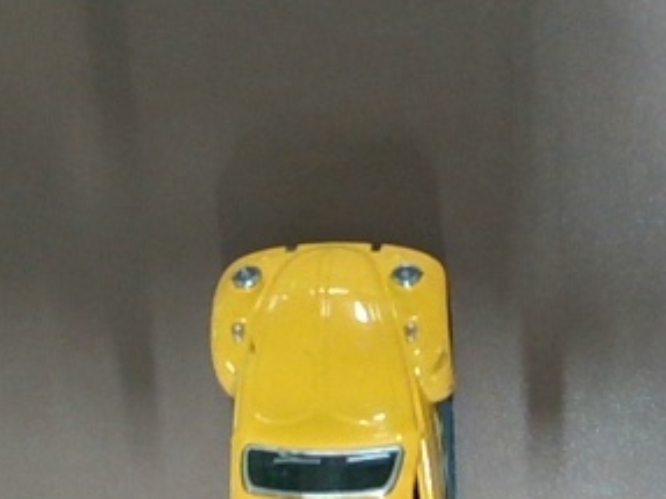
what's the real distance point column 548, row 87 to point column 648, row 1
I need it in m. About 0.025 metres
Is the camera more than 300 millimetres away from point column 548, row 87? No
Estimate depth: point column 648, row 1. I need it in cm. About 16.6 centimetres
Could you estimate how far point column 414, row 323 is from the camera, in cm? About 15.5 centimetres
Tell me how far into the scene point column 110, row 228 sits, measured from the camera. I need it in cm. About 19.4 centimetres
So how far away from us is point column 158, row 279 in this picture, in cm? About 19.4 centimetres
